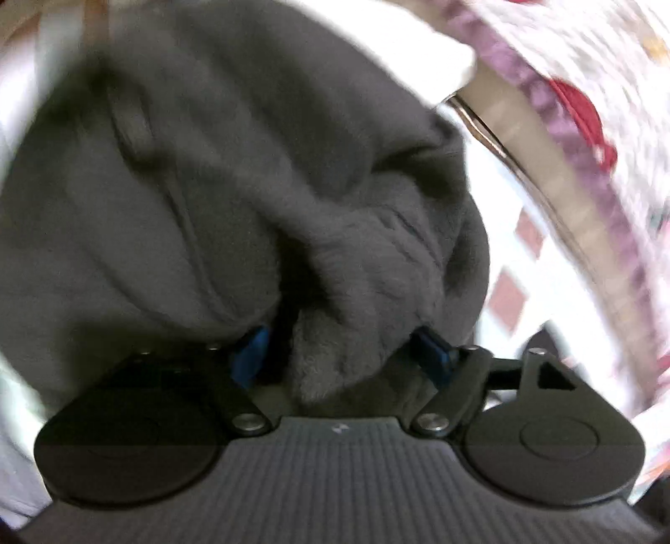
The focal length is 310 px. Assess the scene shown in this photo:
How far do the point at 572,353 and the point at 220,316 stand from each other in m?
0.519

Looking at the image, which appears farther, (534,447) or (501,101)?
(501,101)

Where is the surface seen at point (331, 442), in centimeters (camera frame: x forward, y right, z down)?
(5.5, -0.2, 3.6)

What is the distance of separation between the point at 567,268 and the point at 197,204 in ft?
1.871

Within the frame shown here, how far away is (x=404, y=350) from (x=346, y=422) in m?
0.078

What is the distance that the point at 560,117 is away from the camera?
0.340m

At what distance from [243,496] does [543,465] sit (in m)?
0.055

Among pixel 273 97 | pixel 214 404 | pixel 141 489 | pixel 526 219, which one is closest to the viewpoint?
pixel 141 489

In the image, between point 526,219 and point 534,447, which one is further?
point 526,219

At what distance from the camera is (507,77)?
35.2 centimetres

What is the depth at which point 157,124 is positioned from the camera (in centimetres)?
10.0

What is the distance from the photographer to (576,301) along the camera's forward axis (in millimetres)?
438

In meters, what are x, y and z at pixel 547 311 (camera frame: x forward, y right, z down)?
(0.385, 0.302, 0.070)

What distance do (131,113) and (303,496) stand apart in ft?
0.463

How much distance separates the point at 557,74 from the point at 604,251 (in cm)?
32.4

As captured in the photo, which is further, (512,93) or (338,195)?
(512,93)

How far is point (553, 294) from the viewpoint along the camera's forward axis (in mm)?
406

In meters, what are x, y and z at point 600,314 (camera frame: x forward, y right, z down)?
(0.478, 0.537, 0.104)

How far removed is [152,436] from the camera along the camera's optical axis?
49mm

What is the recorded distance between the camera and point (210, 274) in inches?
4.54

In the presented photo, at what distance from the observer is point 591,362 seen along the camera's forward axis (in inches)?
16.50

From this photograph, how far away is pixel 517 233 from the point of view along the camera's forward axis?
402mm

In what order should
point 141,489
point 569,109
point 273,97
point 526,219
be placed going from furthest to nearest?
point 526,219, point 569,109, point 273,97, point 141,489
